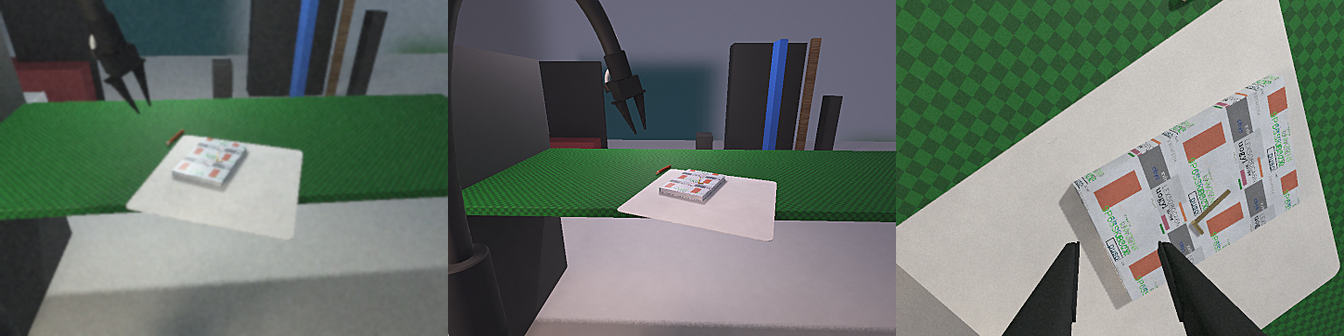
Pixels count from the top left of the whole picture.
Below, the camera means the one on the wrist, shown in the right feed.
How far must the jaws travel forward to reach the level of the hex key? 8.3 inches
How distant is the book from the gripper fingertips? 9.0 inches
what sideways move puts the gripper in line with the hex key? 4.1 inches to the right
